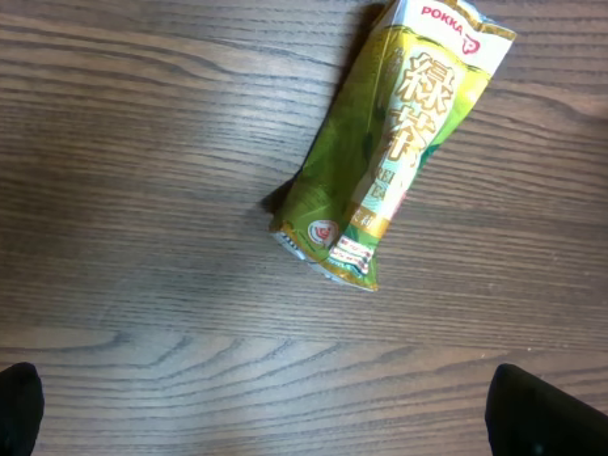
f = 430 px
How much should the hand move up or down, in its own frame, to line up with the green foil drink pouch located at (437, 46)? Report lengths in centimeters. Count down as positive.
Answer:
-6.6
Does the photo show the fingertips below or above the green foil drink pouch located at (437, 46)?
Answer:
below
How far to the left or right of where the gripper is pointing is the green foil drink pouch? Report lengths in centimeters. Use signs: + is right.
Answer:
+7.4
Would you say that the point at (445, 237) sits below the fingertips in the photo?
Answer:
no
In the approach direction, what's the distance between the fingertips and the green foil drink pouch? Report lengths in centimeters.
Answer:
11.9
